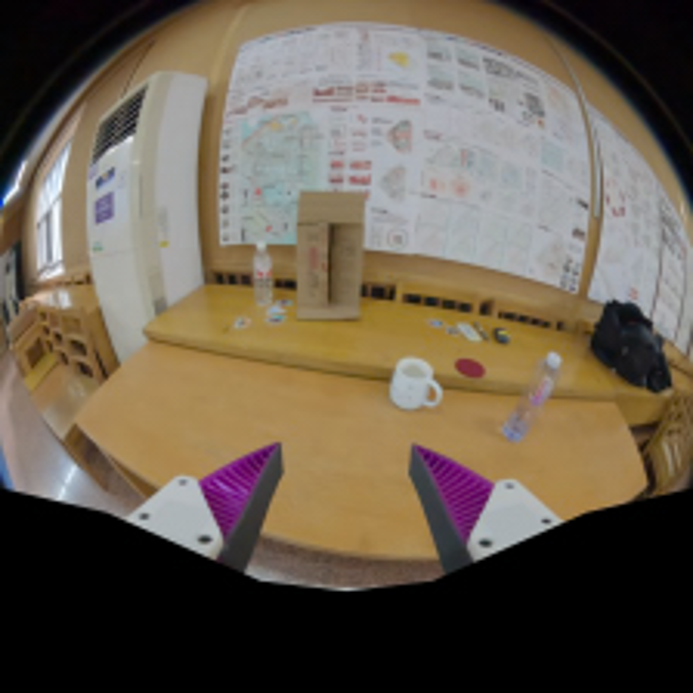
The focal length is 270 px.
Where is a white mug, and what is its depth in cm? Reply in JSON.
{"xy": [413, 382], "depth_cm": 57.1}
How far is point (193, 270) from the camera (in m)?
1.050
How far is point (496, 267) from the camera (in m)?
0.940
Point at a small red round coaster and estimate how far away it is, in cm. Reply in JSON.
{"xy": [471, 369], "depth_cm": 69.2}
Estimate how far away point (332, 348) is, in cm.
74.4
